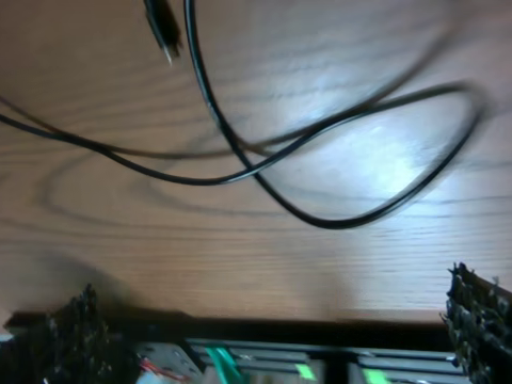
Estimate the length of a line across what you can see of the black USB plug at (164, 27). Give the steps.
Actual size ≈ 1.3 cm
Opposite edges: (152, 33), (176, 23)
Size in the image = √((176 - 152)² + (33 - 23)²) = 26 px
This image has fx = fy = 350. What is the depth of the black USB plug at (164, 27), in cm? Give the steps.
Distance from the camera = focal length × actual size / size in the image = 350 × 1.3 / 26 = 17.5 cm
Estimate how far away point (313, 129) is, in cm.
19.1
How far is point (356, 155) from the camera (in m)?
0.194
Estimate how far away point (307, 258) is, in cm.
25.6
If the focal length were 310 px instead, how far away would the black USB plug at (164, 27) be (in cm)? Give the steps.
Distance from the camera = focal length × actual size / size in the image = 310 × 1.3 / 26 = 15.5 cm
